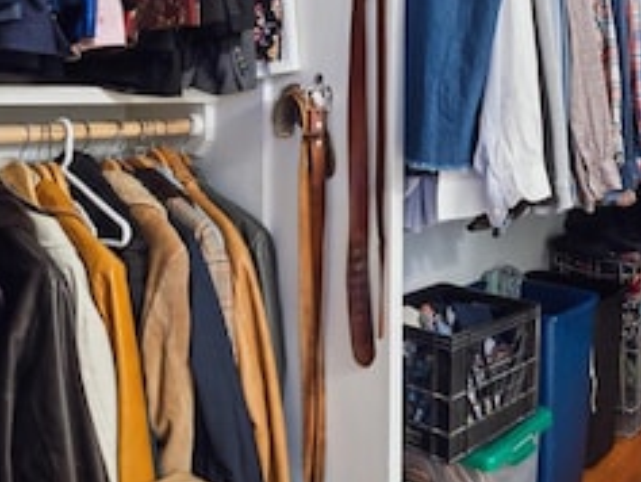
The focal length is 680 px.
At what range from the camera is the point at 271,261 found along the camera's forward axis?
1.49 m

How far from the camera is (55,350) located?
112 cm

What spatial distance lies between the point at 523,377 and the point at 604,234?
0.89 meters

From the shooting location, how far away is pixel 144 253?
1.26m

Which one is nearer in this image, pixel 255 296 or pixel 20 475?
pixel 20 475

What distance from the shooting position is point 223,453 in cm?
129

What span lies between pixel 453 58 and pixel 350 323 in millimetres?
523

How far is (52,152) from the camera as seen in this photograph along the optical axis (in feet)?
4.72

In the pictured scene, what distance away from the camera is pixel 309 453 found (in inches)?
57.1

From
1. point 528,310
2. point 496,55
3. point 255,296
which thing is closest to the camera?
point 496,55

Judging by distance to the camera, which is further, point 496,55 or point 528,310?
point 528,310

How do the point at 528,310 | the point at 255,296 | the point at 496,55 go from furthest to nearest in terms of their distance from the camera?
the point at 528,310 → the point at 255,296 → the point at 496,55

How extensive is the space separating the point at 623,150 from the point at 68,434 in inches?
43.0

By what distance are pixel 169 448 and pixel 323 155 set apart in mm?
522

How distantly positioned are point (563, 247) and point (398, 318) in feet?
3.97

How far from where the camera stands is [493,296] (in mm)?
1867

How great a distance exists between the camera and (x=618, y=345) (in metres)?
2.07

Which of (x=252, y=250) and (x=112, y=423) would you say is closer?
(x=112, y=423)

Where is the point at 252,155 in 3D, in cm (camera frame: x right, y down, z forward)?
(-12, -18, 149)

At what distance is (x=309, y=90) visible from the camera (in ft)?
4.44

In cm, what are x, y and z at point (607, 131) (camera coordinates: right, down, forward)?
(58, -21, 128)

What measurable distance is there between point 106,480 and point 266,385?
313 mm

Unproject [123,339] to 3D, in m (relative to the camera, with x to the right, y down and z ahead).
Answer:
(-0.27, 0.13, 1.20)
